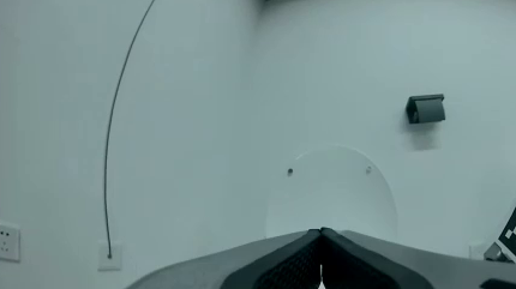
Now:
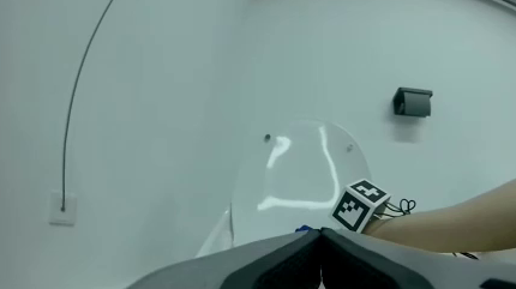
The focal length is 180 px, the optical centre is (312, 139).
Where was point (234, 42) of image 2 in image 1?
[245, 77]
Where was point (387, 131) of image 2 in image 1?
[403, 142]
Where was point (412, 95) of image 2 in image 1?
[423, 102]
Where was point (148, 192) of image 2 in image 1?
[183, 229]
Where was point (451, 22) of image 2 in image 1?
[450, 17]
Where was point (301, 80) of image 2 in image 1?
[313, 105]
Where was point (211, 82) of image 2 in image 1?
[229, 118]
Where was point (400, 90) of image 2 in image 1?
[411, 99]
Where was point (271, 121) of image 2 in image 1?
[290, 149]
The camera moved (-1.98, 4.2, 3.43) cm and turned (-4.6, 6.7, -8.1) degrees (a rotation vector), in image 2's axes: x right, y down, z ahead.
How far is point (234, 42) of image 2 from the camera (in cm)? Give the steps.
In image 1: (245, 77)
Lens distortion: too large to triangulate
Depth ≈ 111.1 cm
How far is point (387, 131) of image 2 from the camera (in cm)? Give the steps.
In image 1: (403, 142)
Lens distortion: too large to triangulate
Depth ≈ 83.6 cm
